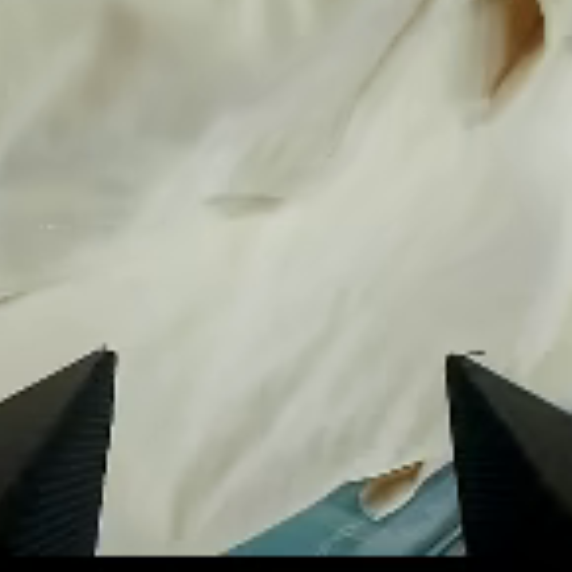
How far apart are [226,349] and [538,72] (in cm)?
16.9

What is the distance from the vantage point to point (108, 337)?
0.763 ft

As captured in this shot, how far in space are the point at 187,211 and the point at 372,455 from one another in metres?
0.195

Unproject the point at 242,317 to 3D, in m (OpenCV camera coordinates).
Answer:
(-0.012, 0.009, 0.275)

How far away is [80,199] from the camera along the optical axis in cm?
20.4

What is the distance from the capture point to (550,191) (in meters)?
0.419

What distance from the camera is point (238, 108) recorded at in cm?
23.0

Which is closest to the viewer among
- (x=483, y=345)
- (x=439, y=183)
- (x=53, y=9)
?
(x=53, y=9)

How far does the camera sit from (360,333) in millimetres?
338

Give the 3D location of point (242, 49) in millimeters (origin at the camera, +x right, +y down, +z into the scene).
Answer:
(-10, -56, 221)

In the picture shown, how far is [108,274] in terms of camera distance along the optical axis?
0.222 metres

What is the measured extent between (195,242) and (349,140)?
0.062 meters

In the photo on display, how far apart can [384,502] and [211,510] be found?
0.138 metres

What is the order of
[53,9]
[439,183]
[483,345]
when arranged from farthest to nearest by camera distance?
[483,345] > [439,183] > [53,9]

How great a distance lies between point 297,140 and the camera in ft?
0.837

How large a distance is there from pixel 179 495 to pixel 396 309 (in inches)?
4.32

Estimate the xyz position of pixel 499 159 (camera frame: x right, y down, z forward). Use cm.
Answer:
(8.2, -4.8, 36.1)

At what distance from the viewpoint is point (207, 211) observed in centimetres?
23.9

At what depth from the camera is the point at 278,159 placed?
252mm

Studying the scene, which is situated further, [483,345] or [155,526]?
[483,345]

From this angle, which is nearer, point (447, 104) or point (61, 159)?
point (61, 159)

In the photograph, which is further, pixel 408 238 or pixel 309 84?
pixel 408 238

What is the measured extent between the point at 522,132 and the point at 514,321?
0.122 metres
